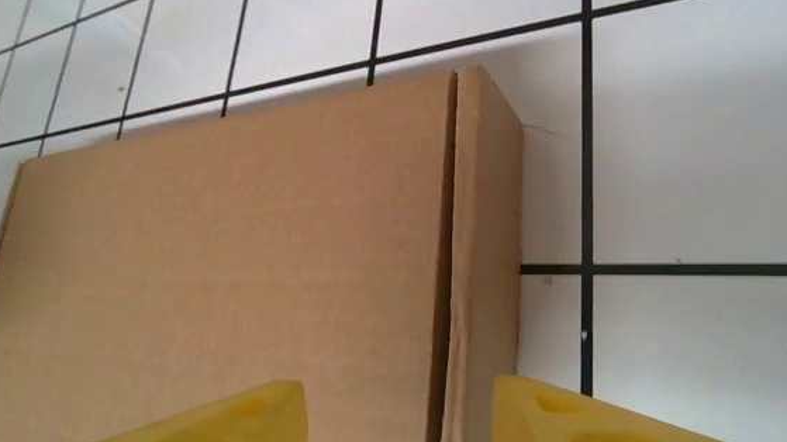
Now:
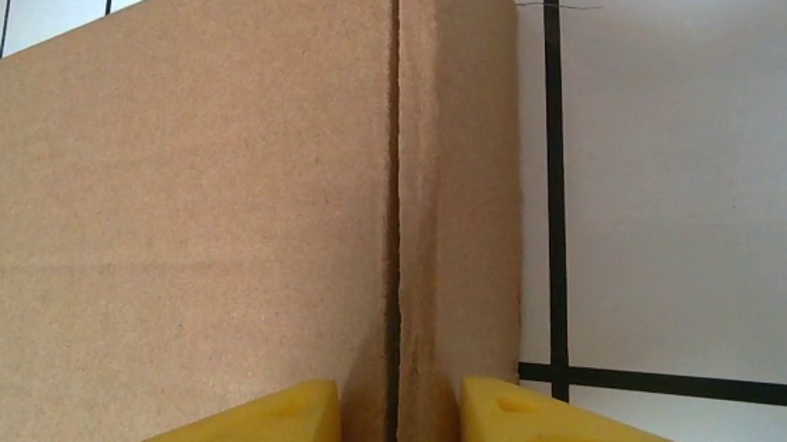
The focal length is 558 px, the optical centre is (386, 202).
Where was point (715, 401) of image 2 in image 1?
[674, 2]
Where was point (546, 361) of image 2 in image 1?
[579, 11]
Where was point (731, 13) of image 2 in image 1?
out of view
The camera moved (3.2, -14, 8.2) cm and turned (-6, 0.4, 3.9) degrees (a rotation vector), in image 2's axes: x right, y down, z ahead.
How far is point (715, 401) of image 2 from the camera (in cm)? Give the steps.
Match in image 1: (674, 2)
Lens distortion: small
Corrected for the turn = (674, 2) rotated by (6, -0.4, -3.9) degrees = (665, -86)
Shift in y = -86 - 401 = -487 px
Pixels from centre = -86 - 202 = -288 px
Depth = (focal length × move down - pixels from centre × move ahead) / shift = (558 × (-14) - (-288) × 8.2) / (-487) = (-7812 - (-2361.6)) / (-487) = -5450.4 / (-487) = 11.2 cm
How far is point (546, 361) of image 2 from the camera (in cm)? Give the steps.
Match in image 1: (579, 11)
Lens distortion: small
Corrected for the turn = (579, 11) rotated by (6, -0.4, -3.9) degrees = (567, -70)
Shift in y = -70 - 361 = -431 px
Pixels from centre = -70 - 202 = -272 px
Depth = (focal length × move down - pixels from centre × move ahead) / shift = (558 × (-14) - (-272) × 8.2) / (-431) = (-7812 - (-2230.4)) / (-431) = -5581.6 / (-431) = 13.0 cm
